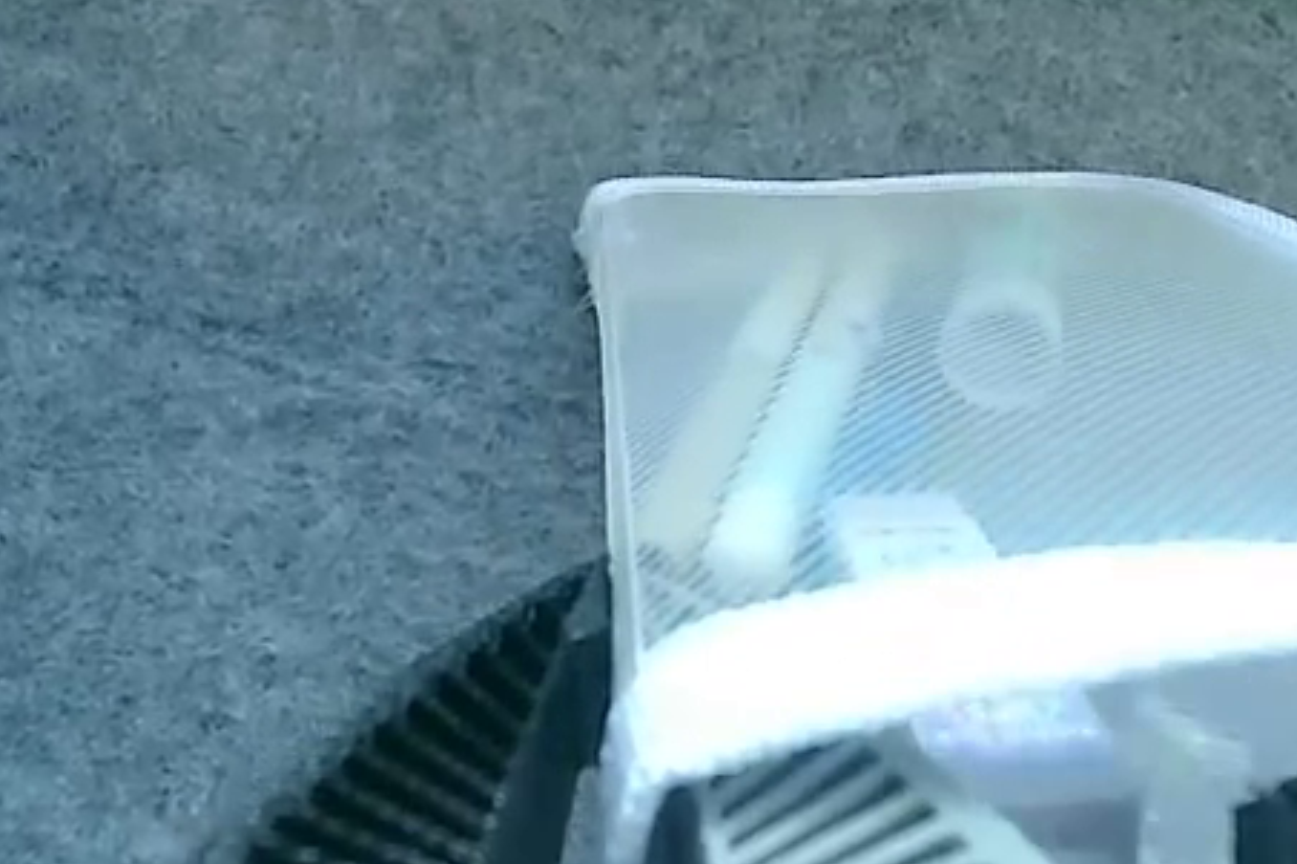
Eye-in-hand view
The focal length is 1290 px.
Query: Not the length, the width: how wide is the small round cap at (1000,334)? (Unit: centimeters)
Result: Something like 2.5 centimeters.
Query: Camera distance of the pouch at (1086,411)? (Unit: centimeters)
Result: Looks like 25.9 centimeters.
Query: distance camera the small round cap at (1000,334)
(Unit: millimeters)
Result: The small round cap at (1000,334) sits about 268 millimeters away.
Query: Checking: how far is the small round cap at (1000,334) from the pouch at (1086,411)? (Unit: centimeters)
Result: About 2.4 centimeters.
